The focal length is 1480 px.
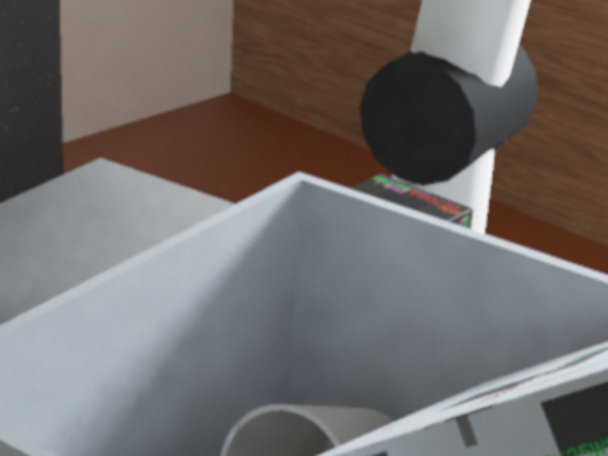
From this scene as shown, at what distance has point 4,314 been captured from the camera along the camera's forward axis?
1123mm

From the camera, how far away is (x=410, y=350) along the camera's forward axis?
832 millimetres

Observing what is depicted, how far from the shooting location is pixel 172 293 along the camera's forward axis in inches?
30.15

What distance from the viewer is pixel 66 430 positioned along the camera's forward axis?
72.4 centimetres

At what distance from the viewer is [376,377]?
33.60 inches

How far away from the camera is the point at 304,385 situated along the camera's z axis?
0.890 metres

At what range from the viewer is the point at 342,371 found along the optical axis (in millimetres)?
868

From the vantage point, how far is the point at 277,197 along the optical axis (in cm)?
82.2

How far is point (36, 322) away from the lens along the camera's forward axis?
68.1cm
